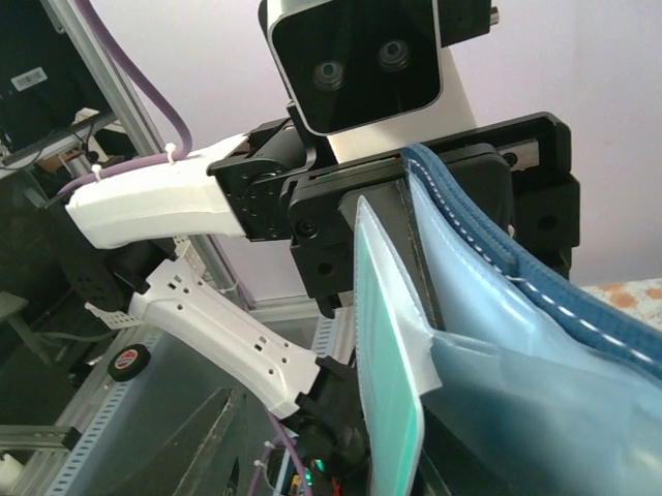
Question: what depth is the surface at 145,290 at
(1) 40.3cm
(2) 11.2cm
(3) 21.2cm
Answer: 1

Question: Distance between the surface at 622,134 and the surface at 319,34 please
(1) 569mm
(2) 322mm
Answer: 1

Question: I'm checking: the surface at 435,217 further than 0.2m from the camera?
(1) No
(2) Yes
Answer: 1

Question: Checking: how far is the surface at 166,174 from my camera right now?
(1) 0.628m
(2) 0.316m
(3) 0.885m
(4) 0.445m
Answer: 2

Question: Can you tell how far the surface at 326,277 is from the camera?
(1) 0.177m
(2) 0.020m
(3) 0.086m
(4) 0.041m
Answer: 1

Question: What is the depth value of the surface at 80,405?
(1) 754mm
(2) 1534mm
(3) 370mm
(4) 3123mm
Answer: 1

